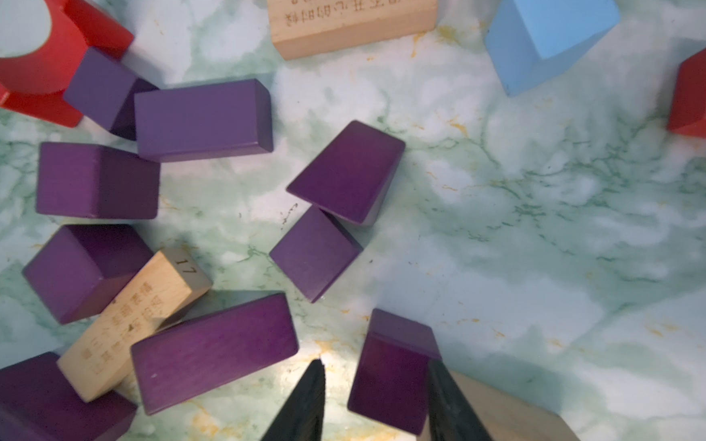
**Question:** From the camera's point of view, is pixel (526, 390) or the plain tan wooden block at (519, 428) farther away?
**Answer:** Pixel (526, 390).

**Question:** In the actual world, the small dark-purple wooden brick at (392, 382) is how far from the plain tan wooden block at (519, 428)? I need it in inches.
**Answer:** Around 1.9 inches.

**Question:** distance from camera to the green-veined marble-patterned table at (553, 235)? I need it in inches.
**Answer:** Around 4.7 inches.

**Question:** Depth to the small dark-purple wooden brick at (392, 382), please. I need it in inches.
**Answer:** Around 4.0 inches.

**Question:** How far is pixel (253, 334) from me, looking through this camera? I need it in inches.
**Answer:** Around 5.1 inches.

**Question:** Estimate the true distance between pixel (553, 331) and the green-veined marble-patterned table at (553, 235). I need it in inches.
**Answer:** Around 1.6 inches.

